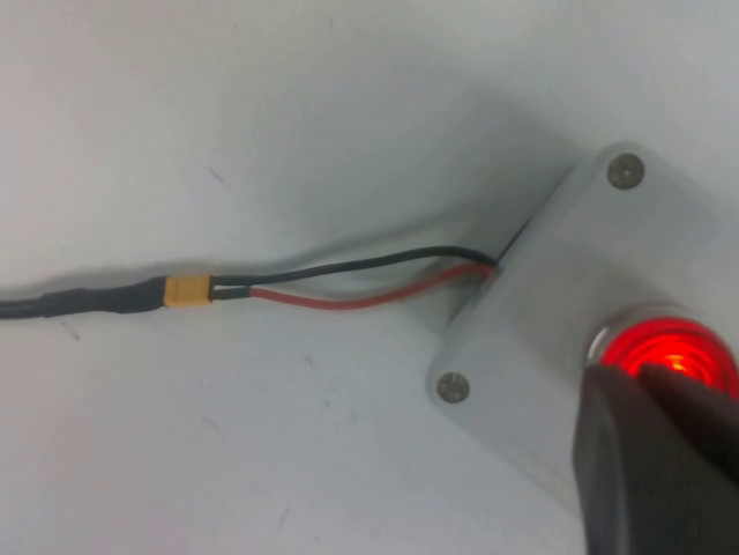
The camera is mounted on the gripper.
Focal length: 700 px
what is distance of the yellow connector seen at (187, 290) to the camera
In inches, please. Along the camera's viewing axis, the yellow connector seen at (187, 290) is 9.1 inches out.
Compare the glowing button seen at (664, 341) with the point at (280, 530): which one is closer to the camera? Of the glowing button seen at (664, 341) and the point at (280, 530), the shallower in depth is the glowing button seen at (664, 341).
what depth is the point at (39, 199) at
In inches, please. The camera is separated from the point at (39, 199) by 9.6 inches.
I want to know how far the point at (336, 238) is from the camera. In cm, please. The distance between the lens and the point at (336, 238) is 22.4 centimetres.
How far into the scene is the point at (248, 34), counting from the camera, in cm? The camera is separated from the point at (248, 34) by 22.3 centimetres.
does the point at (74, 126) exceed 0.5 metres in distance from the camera No
